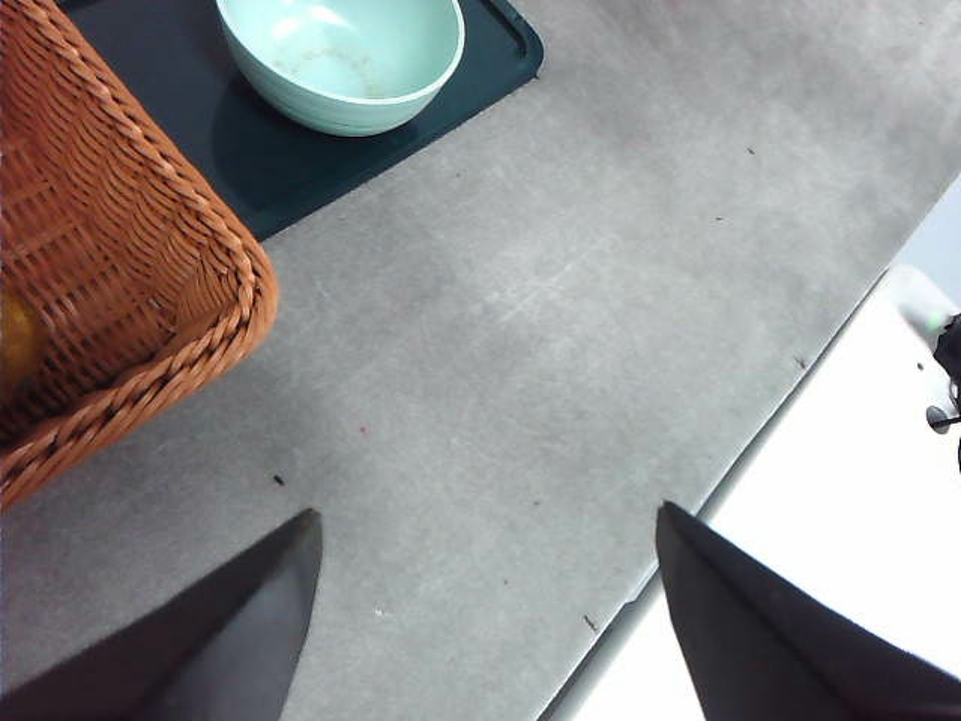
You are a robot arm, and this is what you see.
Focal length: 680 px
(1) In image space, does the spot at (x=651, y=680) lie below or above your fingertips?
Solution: below
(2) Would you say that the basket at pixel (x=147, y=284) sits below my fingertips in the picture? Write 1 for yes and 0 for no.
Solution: 0
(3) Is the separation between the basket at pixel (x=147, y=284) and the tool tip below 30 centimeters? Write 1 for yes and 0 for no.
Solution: 1
